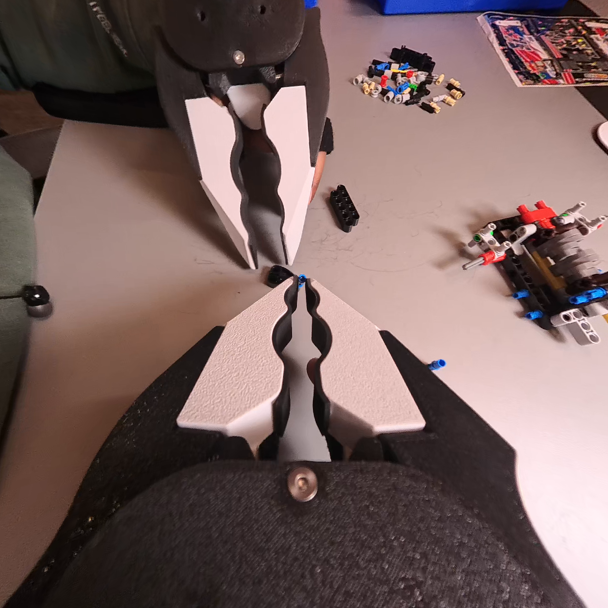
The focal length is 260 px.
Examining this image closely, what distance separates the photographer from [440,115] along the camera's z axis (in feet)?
0.893

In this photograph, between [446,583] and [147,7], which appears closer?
[446,583]

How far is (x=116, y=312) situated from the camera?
0.588 feet

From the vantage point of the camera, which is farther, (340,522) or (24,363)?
(24,363)

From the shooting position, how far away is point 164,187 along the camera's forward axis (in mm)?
226

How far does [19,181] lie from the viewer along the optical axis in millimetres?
215

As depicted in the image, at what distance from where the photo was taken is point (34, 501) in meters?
0.136

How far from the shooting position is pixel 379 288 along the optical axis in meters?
0.190

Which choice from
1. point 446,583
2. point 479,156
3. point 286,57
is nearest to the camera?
point 446,583

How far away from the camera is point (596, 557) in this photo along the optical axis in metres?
0.130

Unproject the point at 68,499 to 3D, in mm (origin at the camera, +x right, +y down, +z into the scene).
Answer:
(-125, 104, 137)

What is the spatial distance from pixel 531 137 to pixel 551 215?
13.9 cm

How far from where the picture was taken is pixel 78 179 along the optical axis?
22.8cm

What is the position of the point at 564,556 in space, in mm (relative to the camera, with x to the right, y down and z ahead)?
(132, 128, 130)

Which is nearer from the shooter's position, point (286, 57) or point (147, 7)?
point (286, 57)

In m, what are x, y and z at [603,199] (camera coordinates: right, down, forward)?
(0.265, -0.092, 0.227)

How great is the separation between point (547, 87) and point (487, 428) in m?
0.431

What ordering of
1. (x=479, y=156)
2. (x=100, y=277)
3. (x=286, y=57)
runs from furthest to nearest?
1. (x=479, y=156)
2. (x=100, y=277)
3. (x=286, y=57)

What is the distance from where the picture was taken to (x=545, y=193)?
0.229m

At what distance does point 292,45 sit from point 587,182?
28.6cm

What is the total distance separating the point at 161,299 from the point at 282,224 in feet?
0.334

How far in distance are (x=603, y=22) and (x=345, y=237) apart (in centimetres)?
53.6

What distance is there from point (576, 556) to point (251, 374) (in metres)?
0.195
